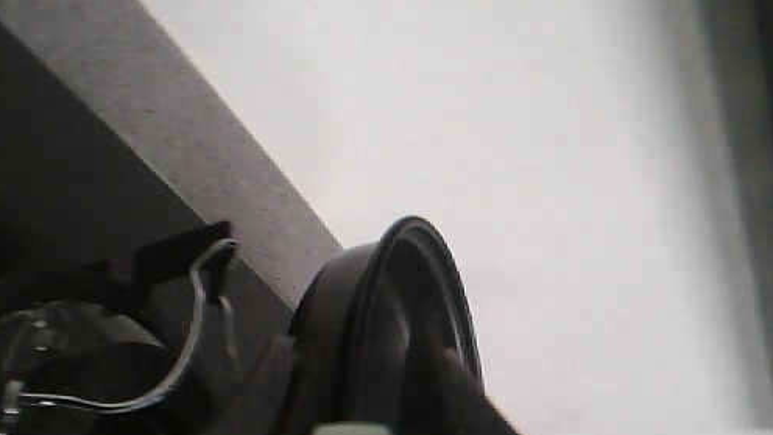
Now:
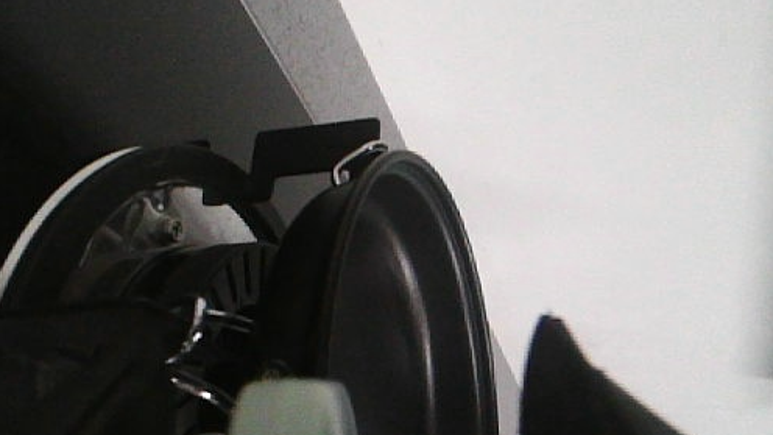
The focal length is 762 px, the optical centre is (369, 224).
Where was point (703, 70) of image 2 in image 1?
[578, 140]
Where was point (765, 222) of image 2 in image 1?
[689, 271]
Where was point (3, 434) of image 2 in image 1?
on the gripper
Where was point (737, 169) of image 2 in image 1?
[644, 225]
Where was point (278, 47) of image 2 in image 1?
[171, 173]
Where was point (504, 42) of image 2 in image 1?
[394, 140]
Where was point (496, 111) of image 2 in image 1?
[407, 201]
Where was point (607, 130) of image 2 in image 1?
[512, 205]
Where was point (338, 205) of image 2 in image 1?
moved
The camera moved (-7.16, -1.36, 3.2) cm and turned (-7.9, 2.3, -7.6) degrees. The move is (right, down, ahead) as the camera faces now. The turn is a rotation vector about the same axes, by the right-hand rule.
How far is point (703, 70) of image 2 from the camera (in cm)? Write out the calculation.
Match in image 1: (578, 140)
Lens distortion: small
With the camera's turn undone = (578, 140) rotated by (7.9, -2.3, 7.6) degrees = (566, 60)
Disparity in x = 566 - 703 = -137 px
Pixels from centre = 566 - 369 = 197 px
Depth = (focal length × move right - pixels from centre × move ahead) / disparity = (762 × (-7.16) - 197 × 3.2) / (-137) = (-5455.92 - 630.4) / (-137) = -6086.32 / (-137) = 44.4 cm
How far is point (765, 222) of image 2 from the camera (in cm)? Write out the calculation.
Match in image 1: (689, 271)
Lens distortion: small
With the camera's turn undone = (689, 271) rotated by (7.9, -2.3, 7.6) degrees = (651, 205)
Disparity in x = 651 - 765 = -114 px
Pixels from centre = 651 - 369 = 282 px
Depth = (focal length × move right - pixels from centre × move ahead) / disparity = (762 × (-7.16) - 282 × 3.2) / (-114) = (-5455.92 - 902.4) / (-114) = -6358.32 / (-114) = 55.8 cm
